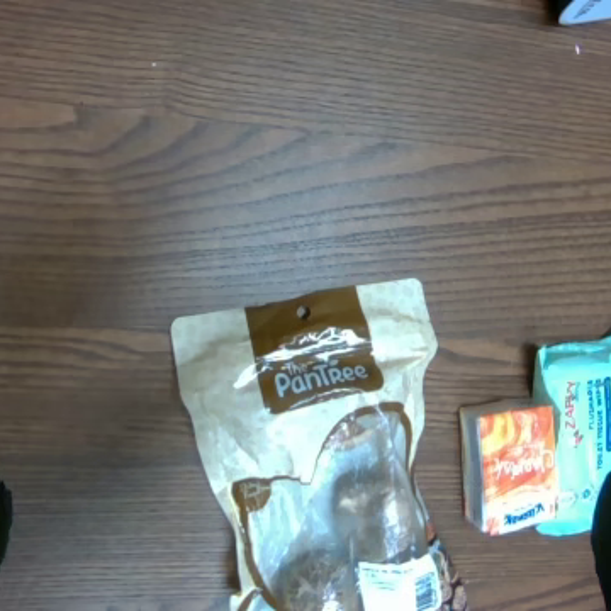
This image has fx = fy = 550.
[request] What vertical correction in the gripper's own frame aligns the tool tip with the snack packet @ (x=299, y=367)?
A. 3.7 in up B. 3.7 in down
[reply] B. 3.7 in down
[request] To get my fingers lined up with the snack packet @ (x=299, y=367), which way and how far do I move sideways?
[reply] 0.2 in right
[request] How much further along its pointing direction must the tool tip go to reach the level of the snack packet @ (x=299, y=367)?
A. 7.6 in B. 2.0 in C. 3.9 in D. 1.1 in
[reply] A. 7.6 in
